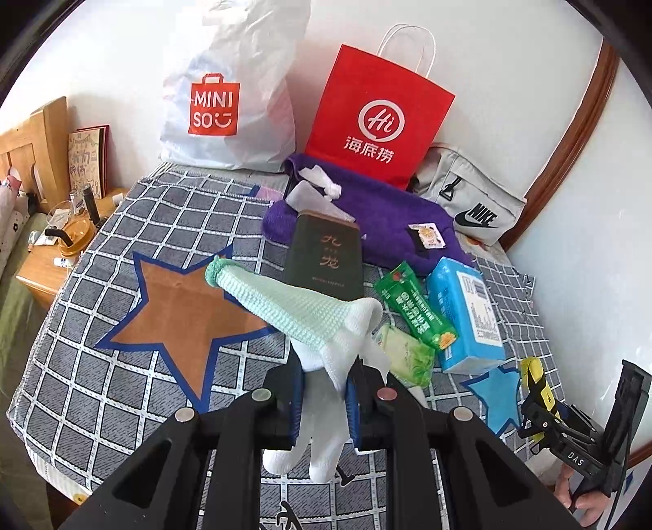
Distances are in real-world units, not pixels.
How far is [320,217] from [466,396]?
0.294m

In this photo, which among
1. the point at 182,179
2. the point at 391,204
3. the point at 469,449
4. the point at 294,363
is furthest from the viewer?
the point at 391,204

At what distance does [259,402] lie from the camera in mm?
71

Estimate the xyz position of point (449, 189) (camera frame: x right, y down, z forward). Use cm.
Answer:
(28.1, -20.6, 47.4)

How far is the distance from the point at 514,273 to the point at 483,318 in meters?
0.398

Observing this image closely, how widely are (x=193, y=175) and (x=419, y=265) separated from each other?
0.389 meters

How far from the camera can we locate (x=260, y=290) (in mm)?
93

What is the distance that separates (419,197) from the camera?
485 mm

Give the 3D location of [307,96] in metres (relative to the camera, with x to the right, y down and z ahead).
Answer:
(-0.031, -0.390, 0.415)

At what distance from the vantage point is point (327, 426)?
10.9 cm

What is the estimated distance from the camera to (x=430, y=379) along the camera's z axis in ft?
0.813

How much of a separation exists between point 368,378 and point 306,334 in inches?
1.10

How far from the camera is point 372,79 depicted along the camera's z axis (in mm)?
312

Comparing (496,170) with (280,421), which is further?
(496,170)

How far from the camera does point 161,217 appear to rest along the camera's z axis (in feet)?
0.945

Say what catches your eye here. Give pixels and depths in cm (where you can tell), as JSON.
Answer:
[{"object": "white knit glove", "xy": [322, 338], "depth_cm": 9.2}, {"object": "dark tin box", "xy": [326, 255], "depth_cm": 24.9}, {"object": "checked table cloth", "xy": [102, 387]}, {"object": "purple towel", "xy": [387, 212], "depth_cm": 45.6}]

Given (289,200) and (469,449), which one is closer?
(469,449)

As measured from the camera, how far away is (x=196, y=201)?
325 mm
